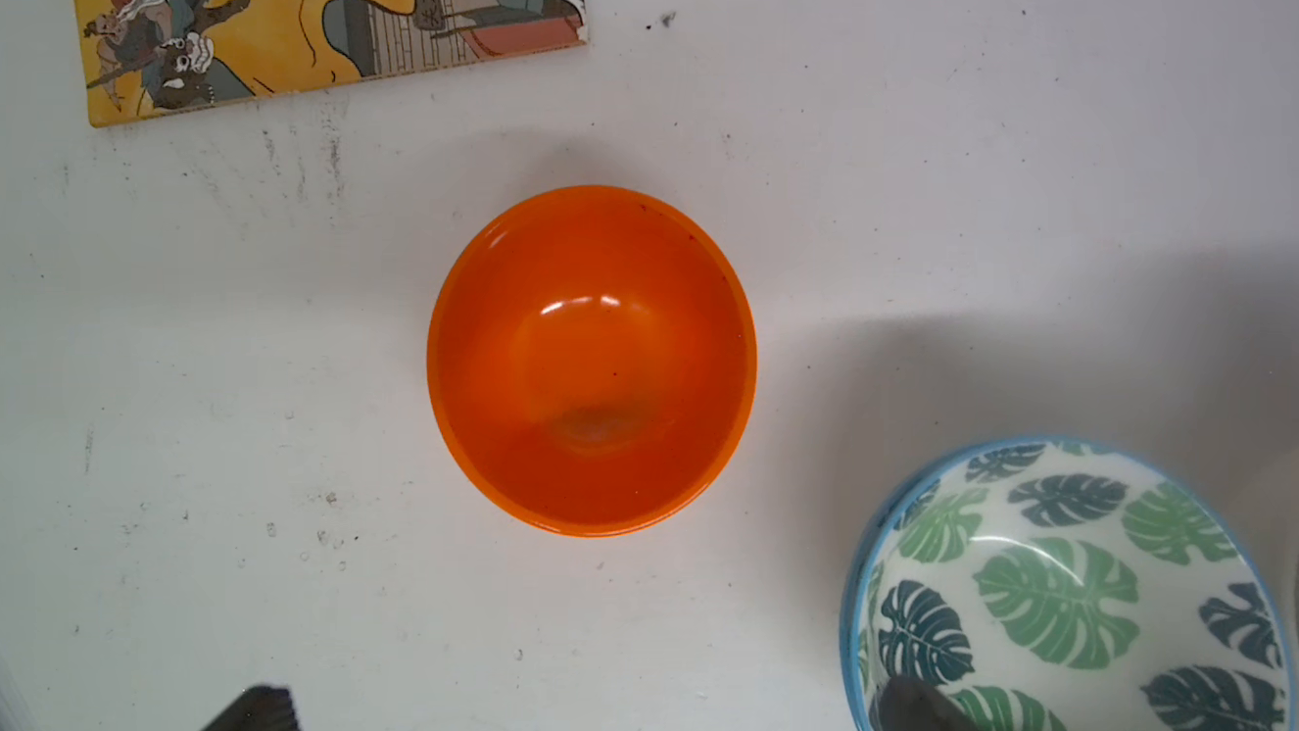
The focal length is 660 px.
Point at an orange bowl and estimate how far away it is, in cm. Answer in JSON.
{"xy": [592, 359], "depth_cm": 26.9}
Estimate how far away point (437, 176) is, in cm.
29.4
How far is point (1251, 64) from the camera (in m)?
0.285
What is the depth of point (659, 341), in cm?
26.4
